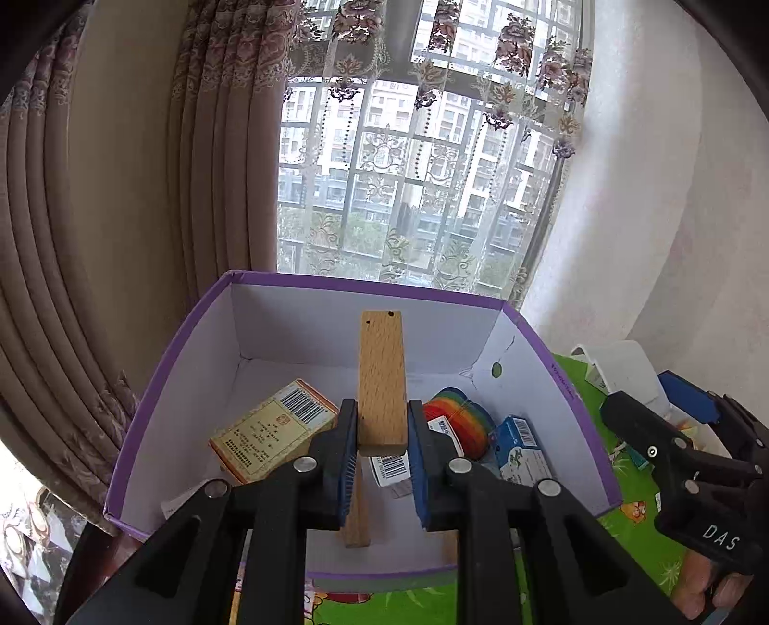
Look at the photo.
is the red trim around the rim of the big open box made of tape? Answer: the trim around the rim is purple, not red, and it does look like tape.
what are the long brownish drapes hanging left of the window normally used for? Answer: they're curtains, normally used to block light and give privacy.
How wide must the gripper open to fit around the wooden block near (x=381, y=380)? A rough figure will do. Say it as you would aloud. Answer: Two centimetres
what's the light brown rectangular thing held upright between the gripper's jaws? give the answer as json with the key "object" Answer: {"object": "wooden block"}
